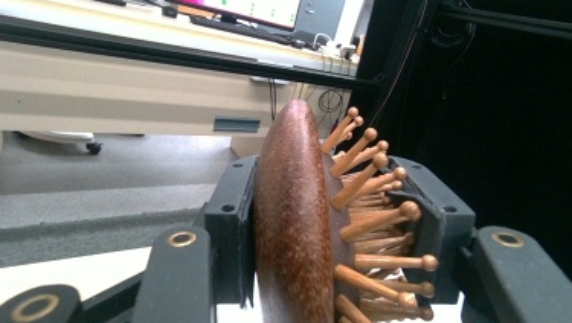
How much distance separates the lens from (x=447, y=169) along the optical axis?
132.6cm

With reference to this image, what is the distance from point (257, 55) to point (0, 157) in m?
1.19

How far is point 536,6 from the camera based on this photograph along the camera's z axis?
99.4 cm

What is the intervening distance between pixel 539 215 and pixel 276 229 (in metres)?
1.28

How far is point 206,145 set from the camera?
2041 mm

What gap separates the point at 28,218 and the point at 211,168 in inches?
32.72

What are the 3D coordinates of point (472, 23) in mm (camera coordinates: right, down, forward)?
(673, -500, 1183)

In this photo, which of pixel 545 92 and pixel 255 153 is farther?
pixel 255 153

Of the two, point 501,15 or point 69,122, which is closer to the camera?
point 501,15

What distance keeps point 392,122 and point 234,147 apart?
1031 millimetres

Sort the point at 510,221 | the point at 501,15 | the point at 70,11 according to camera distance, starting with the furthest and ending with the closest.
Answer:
the point at 510,221
the point at 501,15
the point at 70,11

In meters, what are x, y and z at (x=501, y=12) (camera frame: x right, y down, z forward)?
(0.712, -0.493, 1.082)

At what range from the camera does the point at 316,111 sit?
1.58 metres

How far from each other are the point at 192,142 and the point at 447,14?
148.4 cm

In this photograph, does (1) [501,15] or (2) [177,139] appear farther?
(2) [177,139]

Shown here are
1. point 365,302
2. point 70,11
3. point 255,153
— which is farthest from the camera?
point 255,153

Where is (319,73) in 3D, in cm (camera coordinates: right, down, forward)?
(11.4, -29.9, 112.8)

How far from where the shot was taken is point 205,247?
0.07 meters

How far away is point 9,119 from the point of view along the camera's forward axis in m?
1.05

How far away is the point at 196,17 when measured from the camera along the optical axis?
4.443 feet

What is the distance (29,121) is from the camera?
1.08 meters

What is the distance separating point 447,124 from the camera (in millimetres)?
1326

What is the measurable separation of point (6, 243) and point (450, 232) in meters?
1.37
